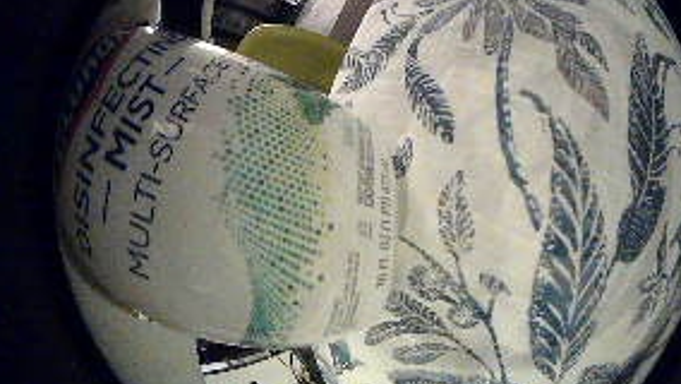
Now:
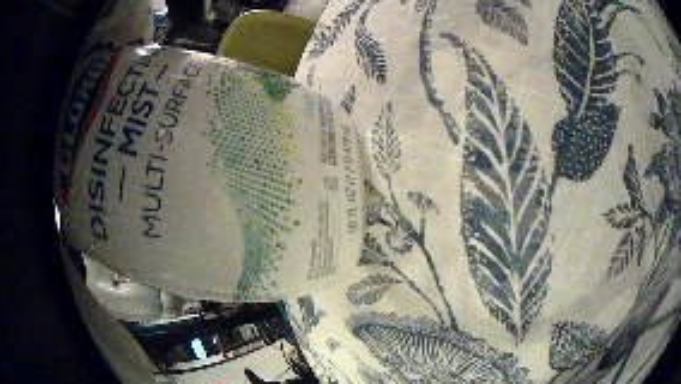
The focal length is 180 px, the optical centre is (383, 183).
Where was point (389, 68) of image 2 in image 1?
[457, 125]
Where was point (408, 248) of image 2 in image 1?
[472, 324]
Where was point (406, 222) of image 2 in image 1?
[473, 301]
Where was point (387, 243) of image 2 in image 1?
[448, 318]
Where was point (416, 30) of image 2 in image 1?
[488, 79]
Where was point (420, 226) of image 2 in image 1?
[488, 307]
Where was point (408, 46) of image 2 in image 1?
[479, 100]
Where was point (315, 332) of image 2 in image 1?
[348, 376]
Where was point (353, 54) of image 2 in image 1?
[406, 96]
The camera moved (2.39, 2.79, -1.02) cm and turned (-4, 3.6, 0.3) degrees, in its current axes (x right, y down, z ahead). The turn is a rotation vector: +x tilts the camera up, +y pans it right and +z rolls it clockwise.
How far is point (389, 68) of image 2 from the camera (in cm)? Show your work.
In image 1: (457, 125)
Lens distortion: too large to triangulate
Estimated depth: about 8.1 cm
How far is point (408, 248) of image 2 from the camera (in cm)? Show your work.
In image 1: (472, 324)
Lens distortion: too large to triangulate
Estimated depth: about 7.7 cm
